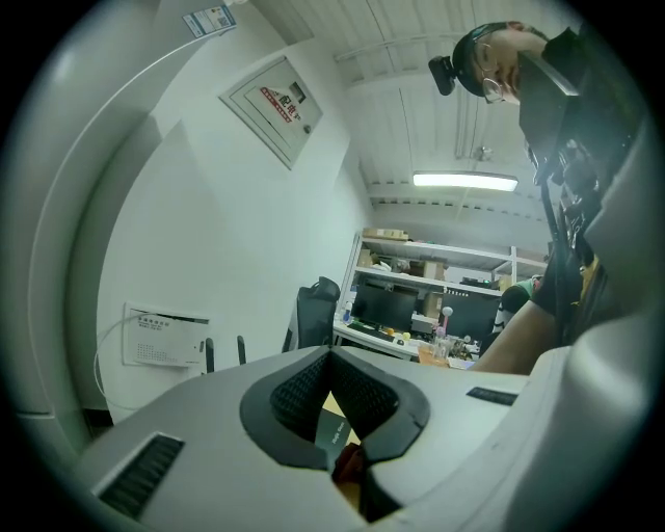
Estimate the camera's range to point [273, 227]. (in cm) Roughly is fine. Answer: 71
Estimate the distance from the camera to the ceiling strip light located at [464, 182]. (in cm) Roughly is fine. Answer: 124
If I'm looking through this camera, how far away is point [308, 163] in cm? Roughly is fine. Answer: 82
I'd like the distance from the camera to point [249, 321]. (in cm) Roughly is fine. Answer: 67
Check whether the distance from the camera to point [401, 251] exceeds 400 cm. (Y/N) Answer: N
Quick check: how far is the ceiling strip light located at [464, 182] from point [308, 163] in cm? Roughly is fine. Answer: 163
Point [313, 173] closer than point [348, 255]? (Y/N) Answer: Y
